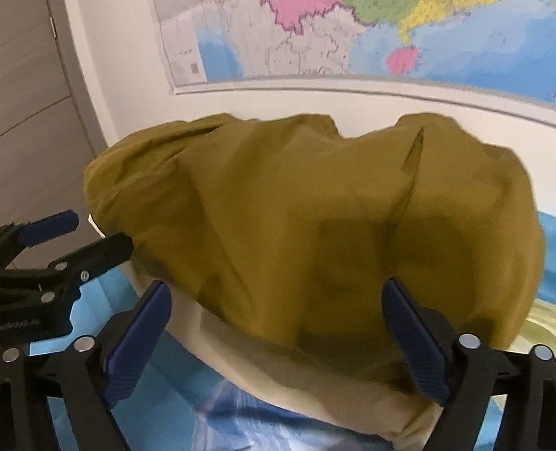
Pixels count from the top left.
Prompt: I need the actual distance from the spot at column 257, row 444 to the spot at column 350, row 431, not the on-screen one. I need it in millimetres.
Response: 68mm.

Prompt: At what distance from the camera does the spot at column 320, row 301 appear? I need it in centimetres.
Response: 14.5cm.

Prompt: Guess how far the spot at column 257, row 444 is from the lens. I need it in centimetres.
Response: 17.2cm.

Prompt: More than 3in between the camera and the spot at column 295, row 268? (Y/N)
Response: Y.

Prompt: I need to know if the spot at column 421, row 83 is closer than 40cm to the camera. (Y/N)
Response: Y.

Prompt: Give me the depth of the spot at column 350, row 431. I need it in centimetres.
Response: 16.5cm.

